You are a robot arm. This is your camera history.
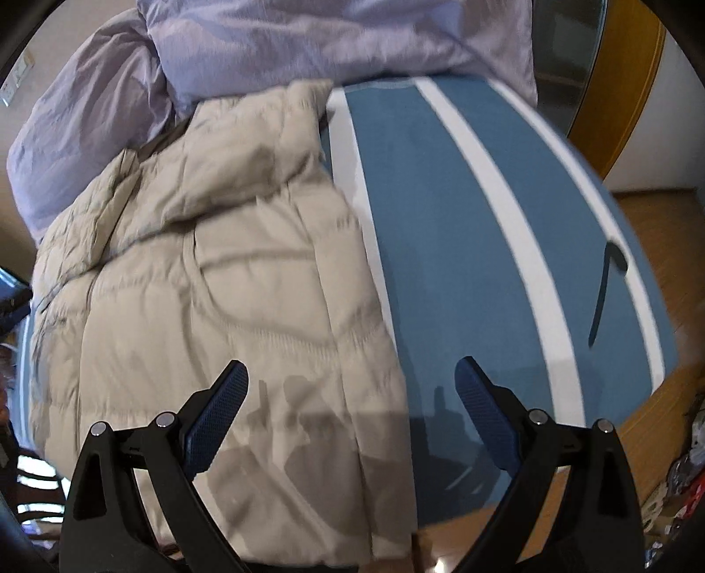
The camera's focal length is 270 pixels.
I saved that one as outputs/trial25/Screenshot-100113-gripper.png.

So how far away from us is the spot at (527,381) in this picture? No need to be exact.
approximately 0.15 meters
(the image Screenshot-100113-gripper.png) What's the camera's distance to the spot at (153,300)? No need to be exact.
approximately 0.16 meters
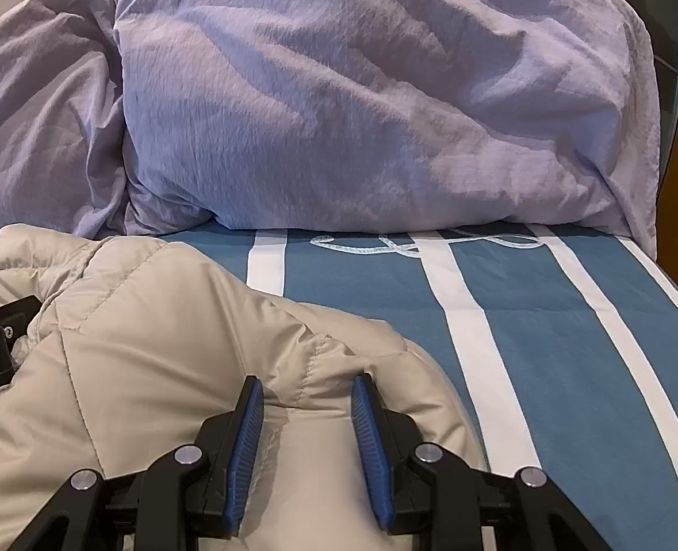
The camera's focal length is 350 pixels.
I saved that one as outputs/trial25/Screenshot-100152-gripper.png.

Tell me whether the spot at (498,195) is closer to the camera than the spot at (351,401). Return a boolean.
false
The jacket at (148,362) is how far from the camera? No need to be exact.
approximately 0.10 meters
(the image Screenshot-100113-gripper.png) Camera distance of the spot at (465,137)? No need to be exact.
approximately 0.24 meters
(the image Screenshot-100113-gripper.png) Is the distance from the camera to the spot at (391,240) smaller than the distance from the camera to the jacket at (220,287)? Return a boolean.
false
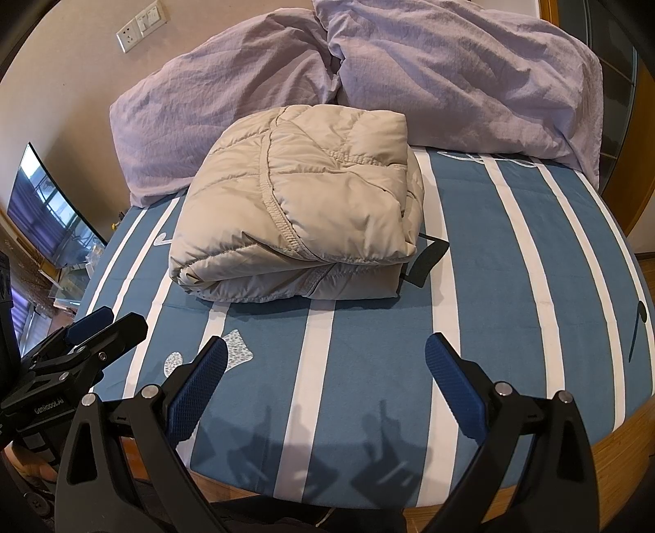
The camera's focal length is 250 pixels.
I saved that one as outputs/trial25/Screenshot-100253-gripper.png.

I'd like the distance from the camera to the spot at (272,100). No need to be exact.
approximately 0.39 meters
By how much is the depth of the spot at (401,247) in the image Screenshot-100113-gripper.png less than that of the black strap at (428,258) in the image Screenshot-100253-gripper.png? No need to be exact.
0.08 meters
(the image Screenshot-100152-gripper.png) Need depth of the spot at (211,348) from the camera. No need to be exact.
approximately 0.11 meters
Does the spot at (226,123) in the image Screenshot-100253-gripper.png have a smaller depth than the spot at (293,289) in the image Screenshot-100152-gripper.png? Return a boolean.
false
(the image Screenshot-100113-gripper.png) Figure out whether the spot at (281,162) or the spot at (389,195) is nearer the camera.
the spot at (281,162)
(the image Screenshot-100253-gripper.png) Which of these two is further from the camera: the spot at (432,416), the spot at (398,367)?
the spot at (398,367)
